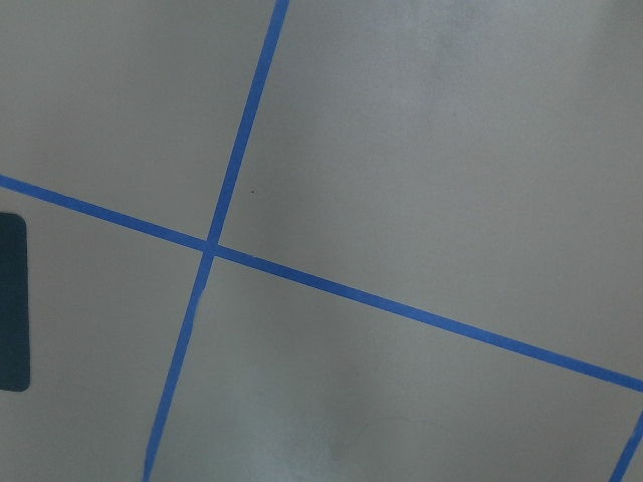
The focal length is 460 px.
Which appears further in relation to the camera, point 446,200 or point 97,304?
point 97,304

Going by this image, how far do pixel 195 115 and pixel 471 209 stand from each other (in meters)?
0.237

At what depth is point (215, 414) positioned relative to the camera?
421mm

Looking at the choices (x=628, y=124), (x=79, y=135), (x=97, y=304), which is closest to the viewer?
(x=628, y=124)

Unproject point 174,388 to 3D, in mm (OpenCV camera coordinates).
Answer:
(-134, 135, 420)

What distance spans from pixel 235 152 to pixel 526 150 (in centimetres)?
23.4

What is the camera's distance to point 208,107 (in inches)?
14.80

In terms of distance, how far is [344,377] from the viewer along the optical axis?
0.408 m

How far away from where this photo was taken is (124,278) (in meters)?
0.405

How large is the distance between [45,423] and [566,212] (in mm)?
499

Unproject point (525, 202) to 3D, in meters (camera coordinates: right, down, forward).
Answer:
(0.165, -0.030, 0.374)

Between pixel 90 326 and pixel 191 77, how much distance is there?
9.29 inches

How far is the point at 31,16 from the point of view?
372 millimetres

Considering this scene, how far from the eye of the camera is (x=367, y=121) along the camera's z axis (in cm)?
37.0

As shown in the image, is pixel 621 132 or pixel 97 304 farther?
pixel 97 304

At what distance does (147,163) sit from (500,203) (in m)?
0.293

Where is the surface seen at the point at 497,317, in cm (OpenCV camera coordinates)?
(14.9, 6.6, 39.1)

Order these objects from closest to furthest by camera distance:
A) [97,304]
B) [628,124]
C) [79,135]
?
1. [628,124]
2. [79,135]
3. [97,304]

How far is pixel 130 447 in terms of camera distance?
0.432 meters

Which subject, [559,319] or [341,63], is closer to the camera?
[341,63]

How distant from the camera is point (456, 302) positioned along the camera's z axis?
1.283 ft

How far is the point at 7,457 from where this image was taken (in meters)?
0.441

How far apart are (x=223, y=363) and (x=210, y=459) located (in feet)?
0.316
